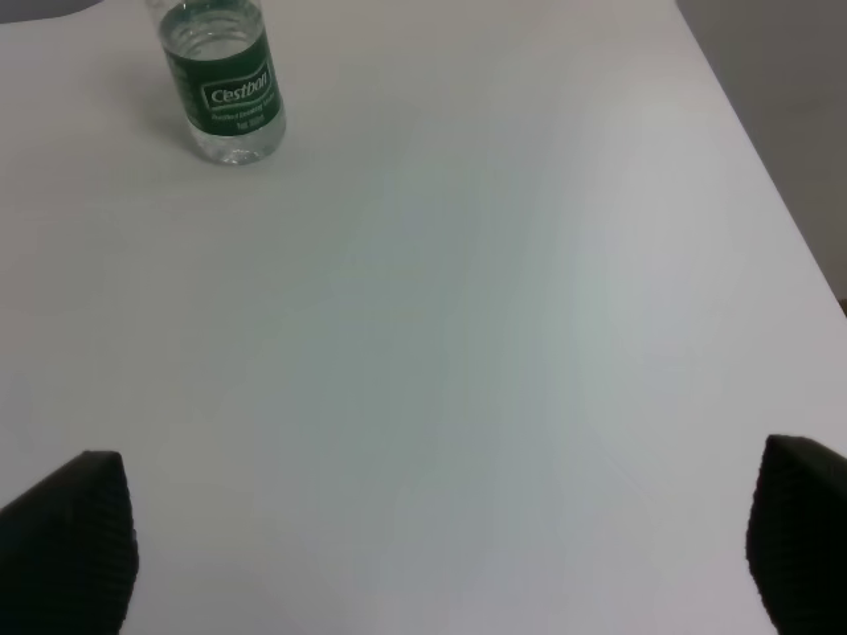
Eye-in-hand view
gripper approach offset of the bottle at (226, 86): 36.0 centimeters.
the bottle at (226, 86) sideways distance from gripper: Left: 10.0 centimeters.
